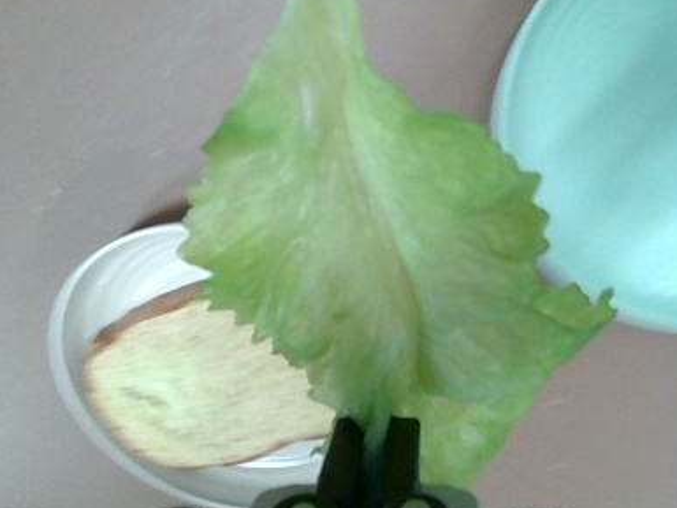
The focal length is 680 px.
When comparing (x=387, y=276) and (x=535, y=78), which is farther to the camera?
(x=535, y=78)

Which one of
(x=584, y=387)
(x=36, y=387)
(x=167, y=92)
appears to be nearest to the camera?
(x=167, y=92)

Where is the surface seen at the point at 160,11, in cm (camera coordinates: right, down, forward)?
(-8.2, -11.4, 32.3)

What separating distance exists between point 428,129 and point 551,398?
272 mm

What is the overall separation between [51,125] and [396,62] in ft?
0.604

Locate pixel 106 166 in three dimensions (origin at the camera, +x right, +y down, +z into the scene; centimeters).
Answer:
(-12.0, -4.7, 37.1)

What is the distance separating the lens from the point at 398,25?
0.983ft

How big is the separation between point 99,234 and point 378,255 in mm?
283

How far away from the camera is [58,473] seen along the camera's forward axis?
19.62 inches

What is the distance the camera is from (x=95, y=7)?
1.082 feet

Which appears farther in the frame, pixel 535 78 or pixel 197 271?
pixel 197 271

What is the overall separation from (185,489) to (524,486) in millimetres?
208

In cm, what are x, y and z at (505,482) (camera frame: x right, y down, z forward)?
(10.3, 14.0, 41.6)

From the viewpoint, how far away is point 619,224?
31.3 centimetres

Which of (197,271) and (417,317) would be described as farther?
(197,271)

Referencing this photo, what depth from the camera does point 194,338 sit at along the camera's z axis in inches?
15.12

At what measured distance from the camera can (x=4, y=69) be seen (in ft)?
1.172

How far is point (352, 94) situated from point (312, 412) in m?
0.273

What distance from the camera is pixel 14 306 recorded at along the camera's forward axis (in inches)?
17.04

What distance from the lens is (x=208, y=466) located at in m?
0.429

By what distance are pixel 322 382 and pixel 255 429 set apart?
261mm

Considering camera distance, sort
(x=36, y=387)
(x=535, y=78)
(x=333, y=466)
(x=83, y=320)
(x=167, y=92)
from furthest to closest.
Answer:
(x=36, y=387), (x=83, y=320), (x=167, y=92), (x=535, y=78), (x=333, y=466)

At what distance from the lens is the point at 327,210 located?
150 millimetres
